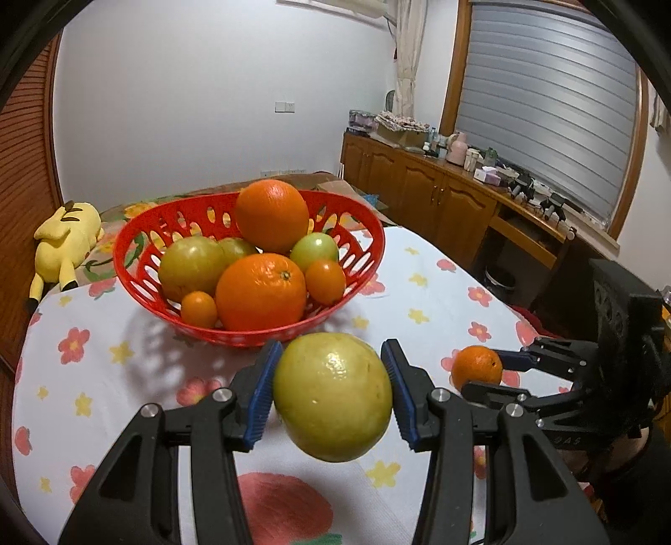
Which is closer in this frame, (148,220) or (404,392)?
(404,392)

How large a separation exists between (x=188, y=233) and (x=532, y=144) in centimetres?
187.9

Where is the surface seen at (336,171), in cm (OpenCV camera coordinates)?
(2.7, -101.0, 229.7)

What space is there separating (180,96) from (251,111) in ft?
1.899

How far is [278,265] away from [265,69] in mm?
2015

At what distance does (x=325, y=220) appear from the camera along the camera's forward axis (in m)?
0.300

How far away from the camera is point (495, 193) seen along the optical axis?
1.102m

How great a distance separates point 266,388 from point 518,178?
156.1cm

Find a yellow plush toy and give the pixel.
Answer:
(67, 243)

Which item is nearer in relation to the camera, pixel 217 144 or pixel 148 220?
pixel 148 220

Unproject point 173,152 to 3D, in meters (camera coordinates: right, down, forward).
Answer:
(-1.178, -0.933, 1.473)

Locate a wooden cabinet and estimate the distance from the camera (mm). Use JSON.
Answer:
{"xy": [439, 193], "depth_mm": 1418}

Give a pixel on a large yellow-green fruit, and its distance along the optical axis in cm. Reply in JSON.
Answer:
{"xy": [332, 396], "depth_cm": 8.1}

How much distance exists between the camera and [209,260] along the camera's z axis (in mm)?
204

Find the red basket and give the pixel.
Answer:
(361,268)

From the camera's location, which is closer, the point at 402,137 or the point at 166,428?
the point at 166,428

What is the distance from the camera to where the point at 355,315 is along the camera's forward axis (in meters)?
0.283

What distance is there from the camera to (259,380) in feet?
0.275

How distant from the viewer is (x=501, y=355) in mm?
186

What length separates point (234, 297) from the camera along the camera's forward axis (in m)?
0.187

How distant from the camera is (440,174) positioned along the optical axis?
1.368m
